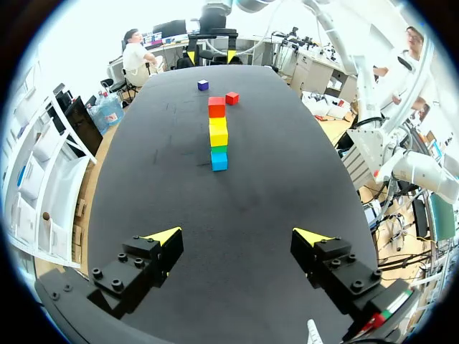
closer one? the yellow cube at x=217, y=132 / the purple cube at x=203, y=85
That would be the yellow cube.
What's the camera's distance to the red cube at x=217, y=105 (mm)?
Approximately 250 mm.
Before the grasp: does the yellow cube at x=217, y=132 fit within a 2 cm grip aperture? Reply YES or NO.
NO
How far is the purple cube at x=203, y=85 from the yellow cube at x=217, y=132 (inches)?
Straight line: 13.9 in.
